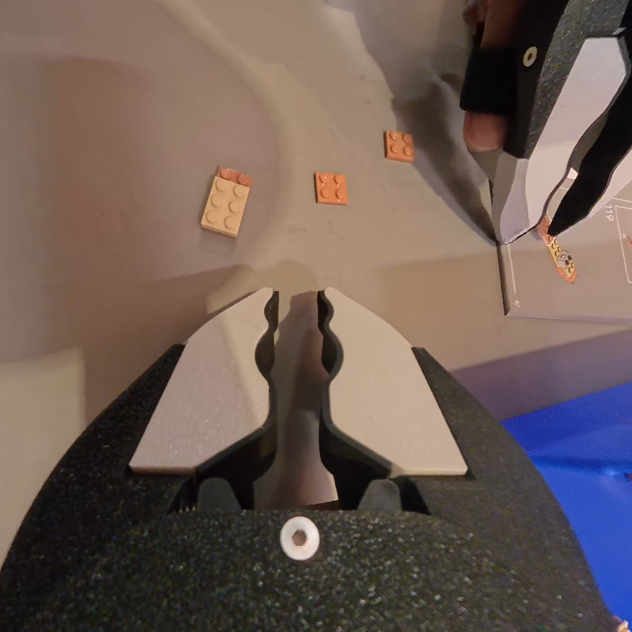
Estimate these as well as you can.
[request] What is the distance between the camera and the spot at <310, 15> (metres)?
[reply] 0.183 metres
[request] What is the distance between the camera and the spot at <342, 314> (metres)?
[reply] 0.111 metres
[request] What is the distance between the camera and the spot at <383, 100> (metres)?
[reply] 0.190 metres
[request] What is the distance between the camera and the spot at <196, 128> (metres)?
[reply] 0.151 metres
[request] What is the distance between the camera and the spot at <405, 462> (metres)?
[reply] 0.066 metres
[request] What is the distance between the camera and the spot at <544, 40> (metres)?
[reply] 0.117 metres
